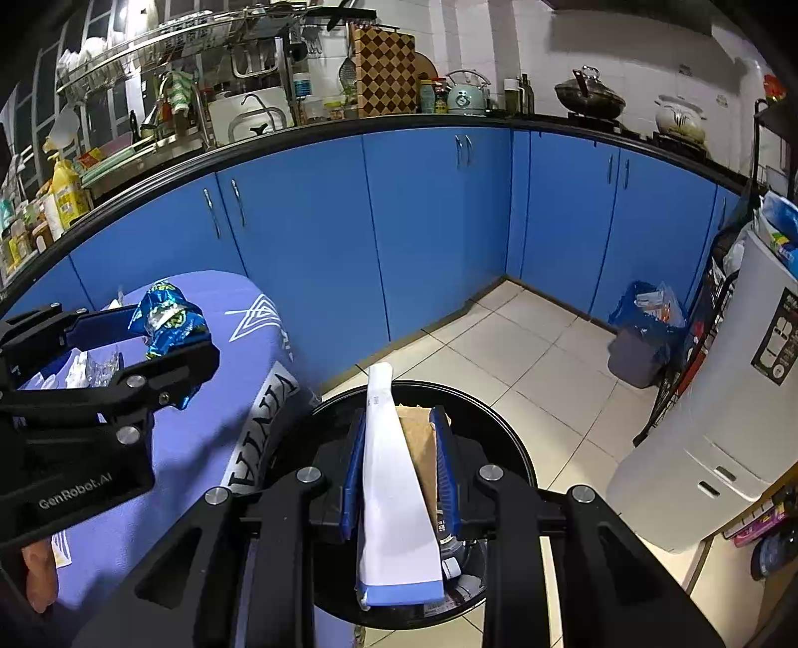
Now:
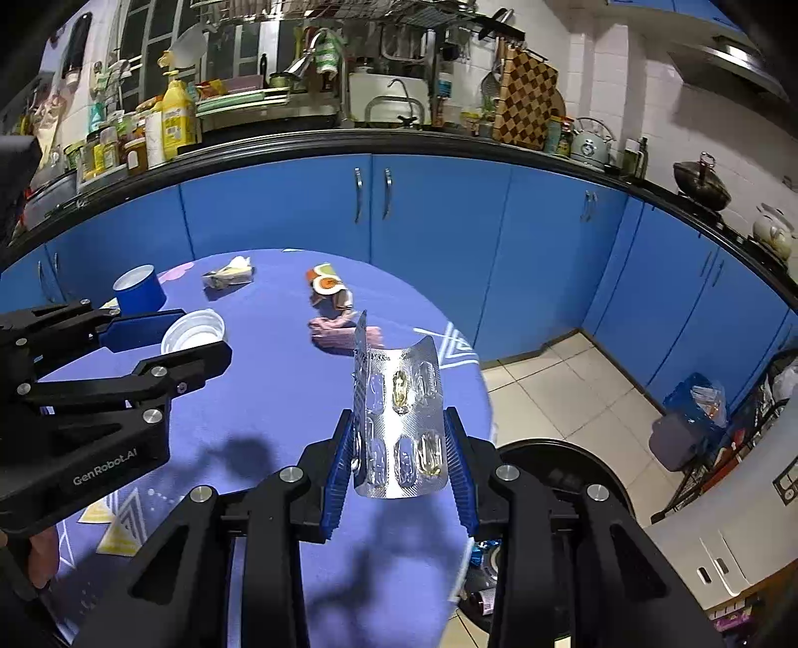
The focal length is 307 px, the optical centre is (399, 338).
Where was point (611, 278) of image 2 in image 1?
[519, 217]
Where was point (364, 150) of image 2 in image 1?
[209, 170]
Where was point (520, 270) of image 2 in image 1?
[409, 234]
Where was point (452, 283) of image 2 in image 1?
[337, 266]
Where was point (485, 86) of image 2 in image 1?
[344, 72]
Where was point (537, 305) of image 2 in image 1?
[443, 264]
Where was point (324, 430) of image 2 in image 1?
hidden
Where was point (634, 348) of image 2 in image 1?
[564, 278]
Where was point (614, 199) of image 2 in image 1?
[497, 138]
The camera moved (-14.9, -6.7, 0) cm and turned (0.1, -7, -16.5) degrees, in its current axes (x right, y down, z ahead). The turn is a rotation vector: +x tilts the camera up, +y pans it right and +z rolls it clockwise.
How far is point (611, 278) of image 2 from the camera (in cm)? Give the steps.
In image 1: (519, 217)
Lens distortion: too large to triangulate
Estimated depth ≈ 108.9 cm
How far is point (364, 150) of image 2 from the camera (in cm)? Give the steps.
In image 1: (209, 170)
Lens distortion: too large to triangulate
Estimated depth ≈ 50.2 cm
